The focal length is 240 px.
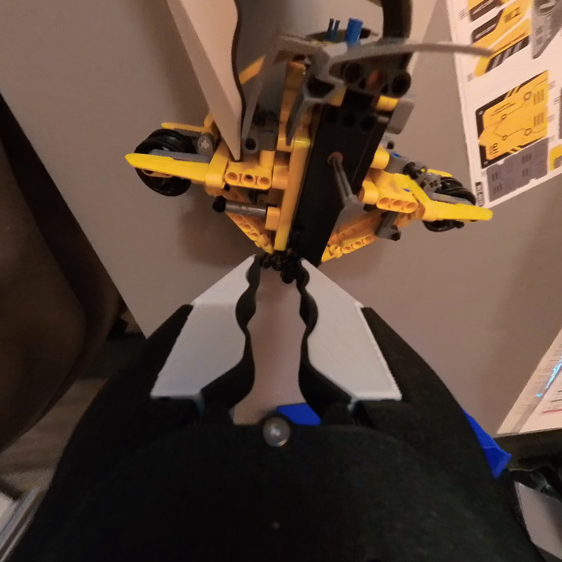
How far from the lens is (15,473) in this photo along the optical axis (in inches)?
72.29

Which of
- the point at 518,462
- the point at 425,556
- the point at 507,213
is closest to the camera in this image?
the point at 425,556

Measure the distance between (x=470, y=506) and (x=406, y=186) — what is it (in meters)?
0.140

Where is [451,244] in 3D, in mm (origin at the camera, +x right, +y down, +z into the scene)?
(184, -39, 255)

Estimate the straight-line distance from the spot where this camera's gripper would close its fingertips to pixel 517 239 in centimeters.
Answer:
27.7

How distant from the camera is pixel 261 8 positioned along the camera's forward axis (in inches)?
6.36

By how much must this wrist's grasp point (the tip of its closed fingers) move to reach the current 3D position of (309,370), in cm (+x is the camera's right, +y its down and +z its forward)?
(0.9, 4.2, -8.0)

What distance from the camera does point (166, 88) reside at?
0.180m

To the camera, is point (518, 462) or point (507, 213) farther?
point (518, 462)

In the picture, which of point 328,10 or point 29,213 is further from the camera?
point 29,213

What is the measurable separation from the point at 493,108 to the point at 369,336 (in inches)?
9.69

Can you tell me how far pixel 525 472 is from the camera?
2.164 metres

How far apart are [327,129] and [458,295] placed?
284 millimetres

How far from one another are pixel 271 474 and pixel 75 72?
27.4 centimetres

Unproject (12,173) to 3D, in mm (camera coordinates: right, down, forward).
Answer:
(-204, -82, 179)

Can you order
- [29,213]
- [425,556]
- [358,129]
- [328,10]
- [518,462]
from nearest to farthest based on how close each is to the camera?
[425,556] < [358,129] < [328,10] < [29,213] < [518,462]

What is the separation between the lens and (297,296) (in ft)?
0.917

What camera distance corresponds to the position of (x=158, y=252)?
24.5cm

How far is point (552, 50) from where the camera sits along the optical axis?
17.9 centimetres

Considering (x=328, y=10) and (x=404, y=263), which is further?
(x=404, y=263)

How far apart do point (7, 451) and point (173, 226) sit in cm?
270.0

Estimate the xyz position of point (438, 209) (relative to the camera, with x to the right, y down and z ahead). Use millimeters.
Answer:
(85, -39, 127)

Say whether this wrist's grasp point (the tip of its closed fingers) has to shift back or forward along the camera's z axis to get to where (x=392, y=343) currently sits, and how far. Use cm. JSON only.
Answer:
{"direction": "back", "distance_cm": 7.4}

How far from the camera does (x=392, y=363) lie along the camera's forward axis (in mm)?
72

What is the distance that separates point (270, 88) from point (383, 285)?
222mm

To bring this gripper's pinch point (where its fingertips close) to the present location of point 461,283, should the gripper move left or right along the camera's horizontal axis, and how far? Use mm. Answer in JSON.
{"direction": "right", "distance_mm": 215}

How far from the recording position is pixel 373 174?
0.435ft
